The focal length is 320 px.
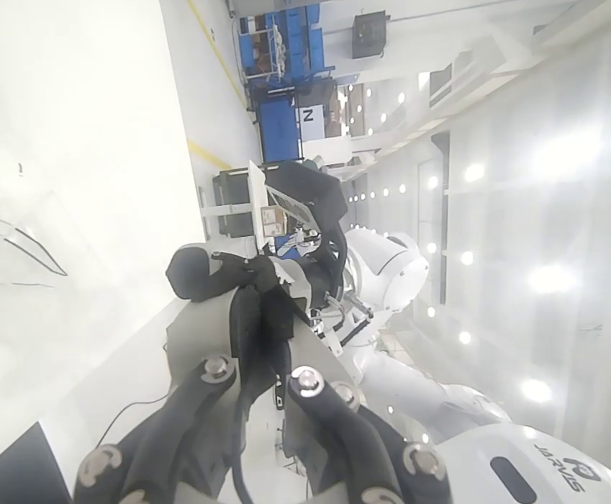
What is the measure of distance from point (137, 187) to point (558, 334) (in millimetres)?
5381

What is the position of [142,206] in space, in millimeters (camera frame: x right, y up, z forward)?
(-260, 68, 495)

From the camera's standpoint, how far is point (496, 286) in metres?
5.233

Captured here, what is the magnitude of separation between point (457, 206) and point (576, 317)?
7.960ft

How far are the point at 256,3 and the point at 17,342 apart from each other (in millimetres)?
5771

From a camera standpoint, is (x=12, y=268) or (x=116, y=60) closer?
(x=12, y=268)

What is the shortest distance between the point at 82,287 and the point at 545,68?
19.442ft

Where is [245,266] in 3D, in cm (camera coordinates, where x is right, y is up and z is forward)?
(-2.7, -0.7, 13.7)

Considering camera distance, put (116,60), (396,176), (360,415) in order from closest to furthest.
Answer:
1. (360,415)
2. (116,60)
3. (396,176)

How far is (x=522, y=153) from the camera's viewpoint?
4982 millimetres

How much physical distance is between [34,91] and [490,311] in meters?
5.982

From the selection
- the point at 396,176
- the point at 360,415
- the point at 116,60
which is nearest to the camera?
the point at 360,415

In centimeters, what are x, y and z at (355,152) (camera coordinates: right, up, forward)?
(92.9, 191.5, 705.9)

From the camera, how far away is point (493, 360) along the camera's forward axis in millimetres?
5219

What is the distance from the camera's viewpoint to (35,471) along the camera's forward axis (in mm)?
512

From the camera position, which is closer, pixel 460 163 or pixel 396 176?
pixel 460 163

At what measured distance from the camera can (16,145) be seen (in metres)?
0.276

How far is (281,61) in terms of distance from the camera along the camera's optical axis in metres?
5.457

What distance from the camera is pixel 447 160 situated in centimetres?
622.3

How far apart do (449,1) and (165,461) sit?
20.455ft

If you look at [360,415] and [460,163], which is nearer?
[360,415]

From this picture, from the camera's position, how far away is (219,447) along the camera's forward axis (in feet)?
0.262

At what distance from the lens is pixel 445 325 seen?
610.3cm
